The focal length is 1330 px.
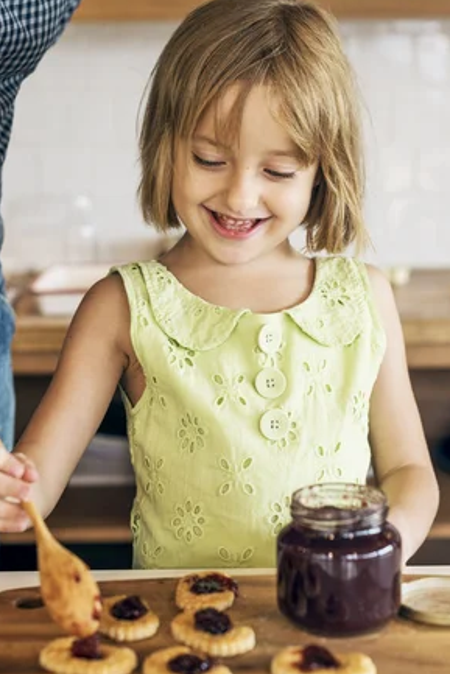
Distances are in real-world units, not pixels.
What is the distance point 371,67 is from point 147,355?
209 centimetres

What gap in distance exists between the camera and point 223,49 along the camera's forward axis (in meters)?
1.54

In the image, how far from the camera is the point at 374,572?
1.17 meters

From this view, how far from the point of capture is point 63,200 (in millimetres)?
3565

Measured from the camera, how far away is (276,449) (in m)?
1.57

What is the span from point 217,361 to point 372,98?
206 centimetres

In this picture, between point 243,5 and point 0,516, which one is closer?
point 0,516

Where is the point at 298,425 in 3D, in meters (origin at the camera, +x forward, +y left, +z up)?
(1.59, -0.09, -0.11)

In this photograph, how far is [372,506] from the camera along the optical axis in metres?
1.20

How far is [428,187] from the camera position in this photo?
11.7 ft

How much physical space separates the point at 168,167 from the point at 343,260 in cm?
29

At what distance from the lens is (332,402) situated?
5.29ft

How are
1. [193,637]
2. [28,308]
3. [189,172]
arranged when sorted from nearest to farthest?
[193,637]
[189,172]
[28,308]

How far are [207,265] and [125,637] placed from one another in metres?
0.63

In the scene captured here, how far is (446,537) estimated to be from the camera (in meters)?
3.30

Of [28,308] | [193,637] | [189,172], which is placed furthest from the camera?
[28,308]

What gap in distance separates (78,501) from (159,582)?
181 centimetres

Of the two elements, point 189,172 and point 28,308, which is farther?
point 28,308

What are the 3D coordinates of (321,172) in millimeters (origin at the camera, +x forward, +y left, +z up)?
(1634, -119, 203)

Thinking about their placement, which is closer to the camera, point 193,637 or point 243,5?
point 193,637

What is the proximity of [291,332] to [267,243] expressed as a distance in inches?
4.9

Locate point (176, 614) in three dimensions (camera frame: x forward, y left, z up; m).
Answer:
(1.25, 0.05, -0.26)

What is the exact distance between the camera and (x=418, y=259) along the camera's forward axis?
3618 mm
